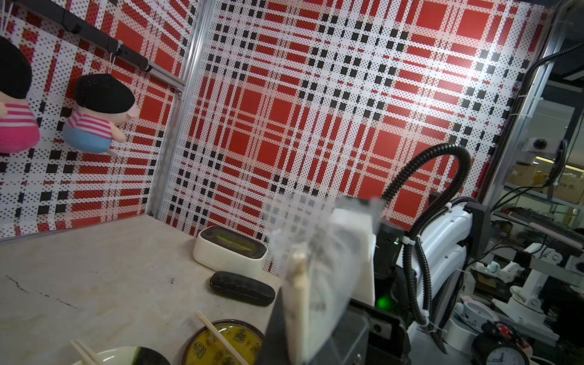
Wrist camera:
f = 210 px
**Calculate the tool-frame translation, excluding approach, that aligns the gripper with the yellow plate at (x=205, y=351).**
15.0 centimeters to the left / 30.6 centimeters down

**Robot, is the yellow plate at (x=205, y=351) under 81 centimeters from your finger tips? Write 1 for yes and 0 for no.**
1

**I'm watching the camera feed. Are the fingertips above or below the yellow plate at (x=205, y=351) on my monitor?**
above

